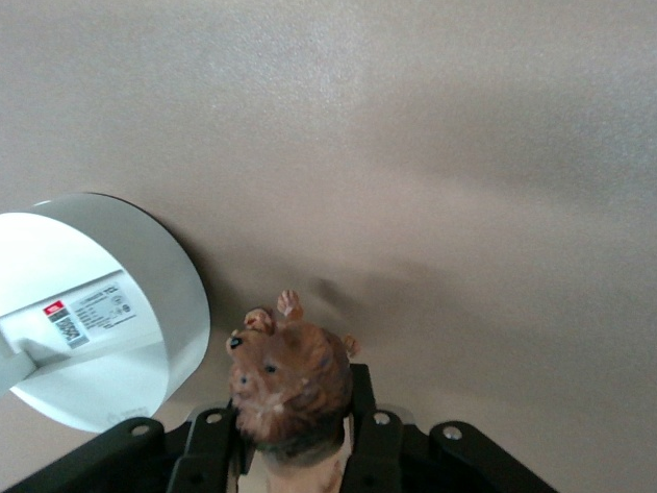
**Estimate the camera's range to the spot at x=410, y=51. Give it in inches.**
That's 5.8 inches.

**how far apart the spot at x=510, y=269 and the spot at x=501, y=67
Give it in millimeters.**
About 77 millimeters.

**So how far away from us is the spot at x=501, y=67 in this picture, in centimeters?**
14.1 centimeters, roughly.

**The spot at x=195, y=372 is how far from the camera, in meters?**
About 0.226 meters.

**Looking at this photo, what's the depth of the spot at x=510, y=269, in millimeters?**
About 164 millimeters from the camera.

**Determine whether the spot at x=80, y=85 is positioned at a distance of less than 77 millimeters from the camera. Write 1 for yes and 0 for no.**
0

